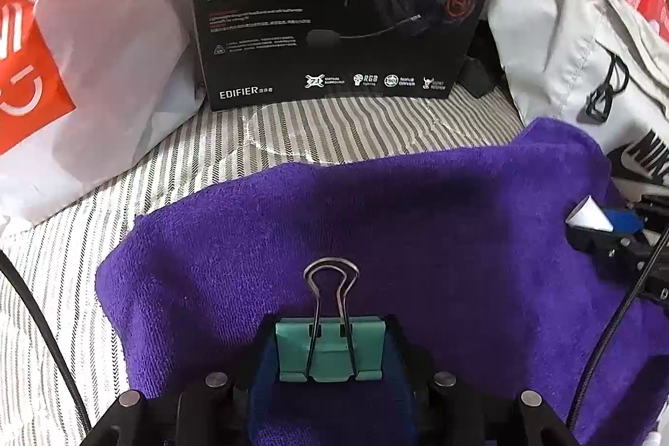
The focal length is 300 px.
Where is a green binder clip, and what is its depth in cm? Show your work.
Pixel: (319, 349)
Edges: (279, 320), (382, 320)
Size in the image = 382 − 279 = 103 px
Real size ≈ 3.9 cm
Distance from the camera = focal length × real size ÷ size in the image = 300 × 3.9 ÷ 103 = 11.4 cm
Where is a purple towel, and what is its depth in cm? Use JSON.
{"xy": [456, 239], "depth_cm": 15.5}
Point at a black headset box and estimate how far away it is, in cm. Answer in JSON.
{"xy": [310, 3], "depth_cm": 14.2}
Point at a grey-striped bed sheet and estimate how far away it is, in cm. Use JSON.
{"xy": [273, 134], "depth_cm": 19.4}
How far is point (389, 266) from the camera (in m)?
0.145
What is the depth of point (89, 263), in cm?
13.7
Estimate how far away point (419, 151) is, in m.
0.200
